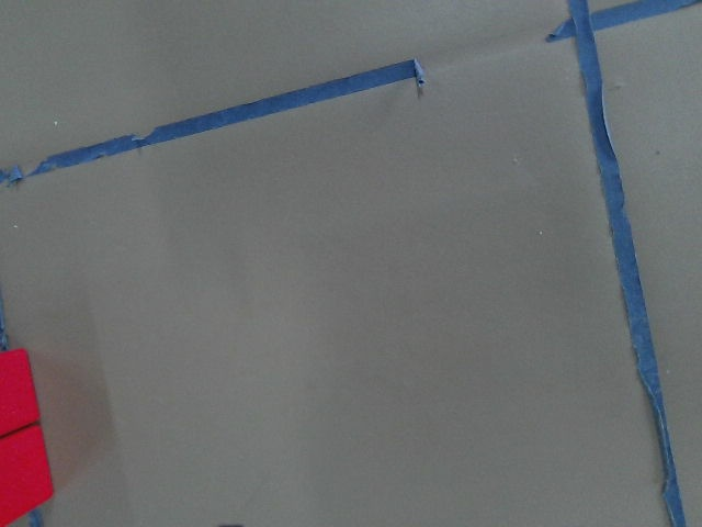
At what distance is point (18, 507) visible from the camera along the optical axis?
12.36 inches

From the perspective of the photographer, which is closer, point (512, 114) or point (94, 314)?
point (512, 114)

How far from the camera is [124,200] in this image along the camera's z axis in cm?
32.9

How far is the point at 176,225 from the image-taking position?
12.70 inches

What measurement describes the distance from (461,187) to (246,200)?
130 millimetres

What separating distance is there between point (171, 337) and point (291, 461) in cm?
10.9

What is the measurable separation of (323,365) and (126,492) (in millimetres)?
161

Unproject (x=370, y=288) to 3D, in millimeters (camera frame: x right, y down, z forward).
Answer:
(11, 16, 301)

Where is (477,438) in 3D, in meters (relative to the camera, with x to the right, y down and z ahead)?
(0.072, 0.101, 0.291)

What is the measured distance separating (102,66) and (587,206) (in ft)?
1.02

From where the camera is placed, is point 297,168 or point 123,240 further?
point 123,240

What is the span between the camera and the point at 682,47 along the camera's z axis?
0.27 metres

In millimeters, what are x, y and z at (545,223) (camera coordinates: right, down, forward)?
(107, -21, 282)

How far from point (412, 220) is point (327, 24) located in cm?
12.7

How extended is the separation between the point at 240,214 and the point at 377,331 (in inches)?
4.35

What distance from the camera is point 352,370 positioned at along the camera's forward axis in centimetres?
30.4

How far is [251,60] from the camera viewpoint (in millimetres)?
311

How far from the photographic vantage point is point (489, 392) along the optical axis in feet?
0.95

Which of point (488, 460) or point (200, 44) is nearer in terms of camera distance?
point (488, 460)

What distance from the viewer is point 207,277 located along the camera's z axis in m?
0.32

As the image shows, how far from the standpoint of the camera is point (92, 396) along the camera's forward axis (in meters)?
0.34
